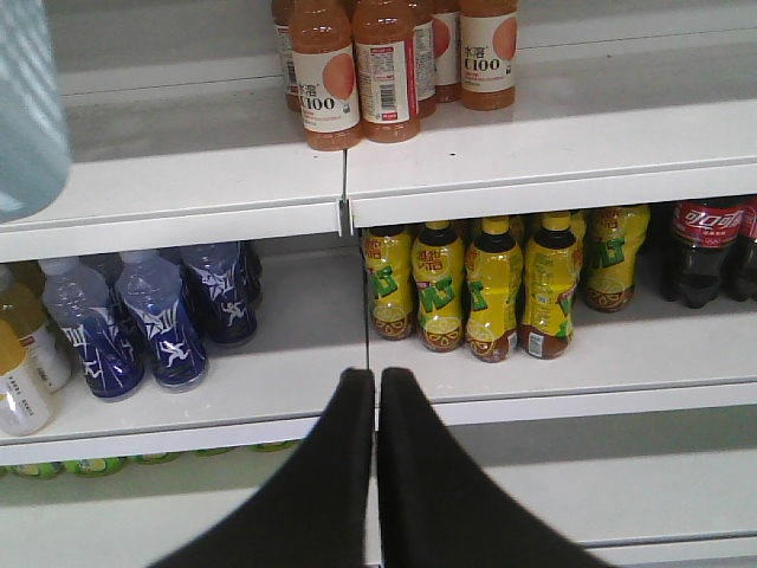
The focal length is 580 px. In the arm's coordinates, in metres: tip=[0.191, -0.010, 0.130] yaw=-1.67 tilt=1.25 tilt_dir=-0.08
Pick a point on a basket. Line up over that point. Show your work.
Basket: at (30, 118)
Where the gripper would land: below the picture
Offset right in the picture: about -0.113 m
Offset up in the picture: about 0.109 m
Picture right, in the arm's axes = (cos(yaw), sin(yaw)) = (cos(-1.67), sin(-1.67)) = (-0.099, -0.995)
Picture up, in the arm's axes = (-sin(yaw), cos(yaw)) = (0.995, -0.099)
Move = offset right * picture right + offset up * picture up = -0.113 * (-0.099, -0.995) + 0.109 * (0.995, -0.099) = (0.120, 0.102) m
Target = tip + move = (0.191, -0.010) + (0.120, 0.102) = (0.311, 0.092) m
Length of the move = sqrt(0.120^2 + 0.102^2) = 0.157 m
Lined up to begin with (within 0.02 m)? 0.157 >= 0.02, so no
